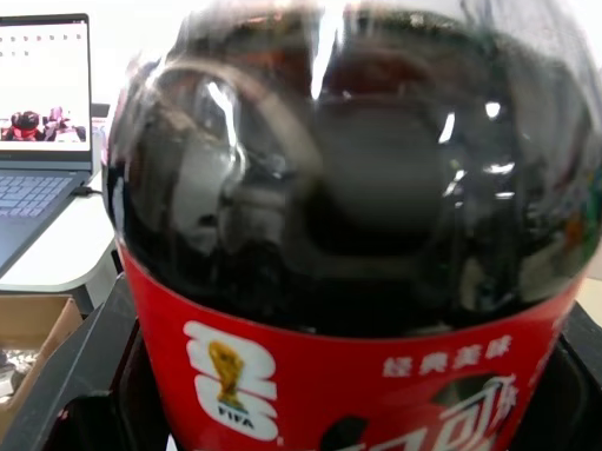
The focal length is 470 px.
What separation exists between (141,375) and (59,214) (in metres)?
0.62

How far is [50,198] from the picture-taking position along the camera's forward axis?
0.64 m

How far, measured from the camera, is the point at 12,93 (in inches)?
27.82

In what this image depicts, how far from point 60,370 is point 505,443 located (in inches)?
2.39

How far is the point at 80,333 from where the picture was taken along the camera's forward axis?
0.211ft

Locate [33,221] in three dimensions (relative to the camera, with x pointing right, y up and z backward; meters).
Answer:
(-0.347, 0.005, -0.589)

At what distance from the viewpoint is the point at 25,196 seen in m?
0.65

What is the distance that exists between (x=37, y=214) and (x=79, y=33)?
0.912 ft

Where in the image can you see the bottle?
(355,260)

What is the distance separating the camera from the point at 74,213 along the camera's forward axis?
0.61 metres

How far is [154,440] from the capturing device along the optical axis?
0.07 m

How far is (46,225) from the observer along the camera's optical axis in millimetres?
586

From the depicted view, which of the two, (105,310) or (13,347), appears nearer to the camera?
(105,310)

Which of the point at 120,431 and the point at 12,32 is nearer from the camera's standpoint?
the point at 120,431

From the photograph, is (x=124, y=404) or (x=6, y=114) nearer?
(x=124, y=404)

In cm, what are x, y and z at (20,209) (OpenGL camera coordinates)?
(-38.3, 2.3, -62.0)

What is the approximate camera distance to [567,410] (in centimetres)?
6.3

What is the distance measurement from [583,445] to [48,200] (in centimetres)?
69.4
